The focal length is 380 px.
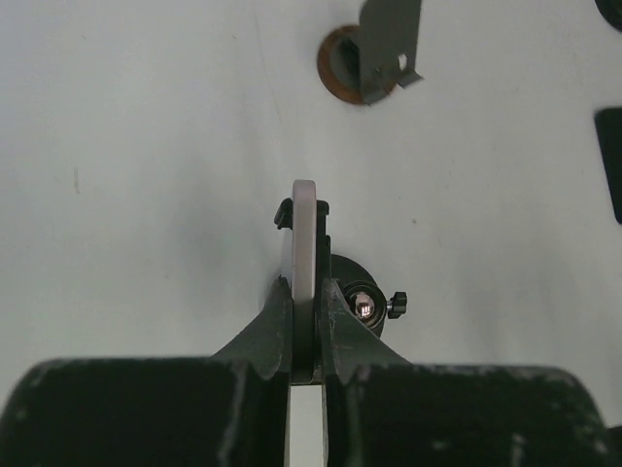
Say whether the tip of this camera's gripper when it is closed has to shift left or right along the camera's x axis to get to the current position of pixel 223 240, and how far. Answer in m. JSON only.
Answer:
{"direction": "left", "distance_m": 0.088}

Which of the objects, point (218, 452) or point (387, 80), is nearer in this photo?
point (218, 452)

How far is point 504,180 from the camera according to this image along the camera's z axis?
17.10 inches

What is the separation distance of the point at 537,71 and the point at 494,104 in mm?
80

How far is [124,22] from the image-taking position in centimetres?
38.3

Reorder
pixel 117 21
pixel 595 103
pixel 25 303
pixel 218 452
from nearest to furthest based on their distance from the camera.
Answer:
pixel 218 452, pixel 25 303, pixel 117 21, pixel 595 103

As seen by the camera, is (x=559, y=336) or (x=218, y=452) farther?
(x=559, y=336)

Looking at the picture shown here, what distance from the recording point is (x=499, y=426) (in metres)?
0.031

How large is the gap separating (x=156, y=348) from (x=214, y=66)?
0.941 ft

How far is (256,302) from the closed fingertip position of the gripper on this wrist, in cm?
23.2

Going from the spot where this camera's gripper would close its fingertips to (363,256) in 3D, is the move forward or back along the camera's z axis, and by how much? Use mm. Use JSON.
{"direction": "forward", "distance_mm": 245}

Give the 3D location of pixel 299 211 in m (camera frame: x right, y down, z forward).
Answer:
(-0.004, -0.008, 0.117)

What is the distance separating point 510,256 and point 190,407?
45.5 cm

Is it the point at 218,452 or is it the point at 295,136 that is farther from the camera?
the point at 295,136

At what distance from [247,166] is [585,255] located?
15.76 inches

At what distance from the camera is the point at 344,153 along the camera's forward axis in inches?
15.95

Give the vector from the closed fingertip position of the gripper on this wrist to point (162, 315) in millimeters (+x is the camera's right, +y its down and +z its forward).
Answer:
(-140, 56, 205)

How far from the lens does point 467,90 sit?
1.447ft

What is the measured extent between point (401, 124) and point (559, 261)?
241mm

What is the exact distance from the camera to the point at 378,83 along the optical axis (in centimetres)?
38.1

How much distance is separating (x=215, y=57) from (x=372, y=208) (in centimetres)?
22.8

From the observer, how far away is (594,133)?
0.464 metres

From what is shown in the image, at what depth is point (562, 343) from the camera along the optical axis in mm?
421

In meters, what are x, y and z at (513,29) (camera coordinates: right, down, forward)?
(0.246, -0.255, 0.463)

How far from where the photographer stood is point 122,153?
0.366 metres

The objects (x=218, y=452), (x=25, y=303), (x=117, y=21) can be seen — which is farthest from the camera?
(x=117, y=21)

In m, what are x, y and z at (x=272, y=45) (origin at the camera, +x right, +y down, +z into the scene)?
(-0.045, -0.206, 0.407)
